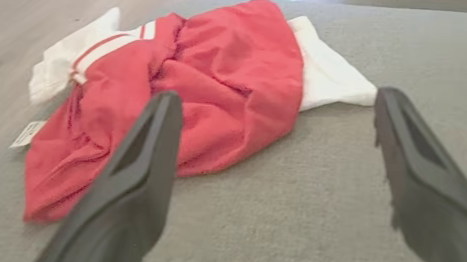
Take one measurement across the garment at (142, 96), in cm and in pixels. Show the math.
Actual size ≈ 19.6 cm
Endpoints: (43, 127), (300, 49)
Apparent size = √((300 - 43)² + (127 - 49)²) = 269 px
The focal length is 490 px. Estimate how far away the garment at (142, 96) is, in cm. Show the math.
Distance = focal length · actual size / apparent size = 490 · 19.6 / 269 = 35.7 cm
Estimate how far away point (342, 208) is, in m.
0.27
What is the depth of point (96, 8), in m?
1.38
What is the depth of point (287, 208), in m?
0.27
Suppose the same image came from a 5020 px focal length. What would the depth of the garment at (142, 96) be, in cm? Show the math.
Distance = focal length · actual size / apparent size = 5020 · 19.6 / 269 = 365.8 cm
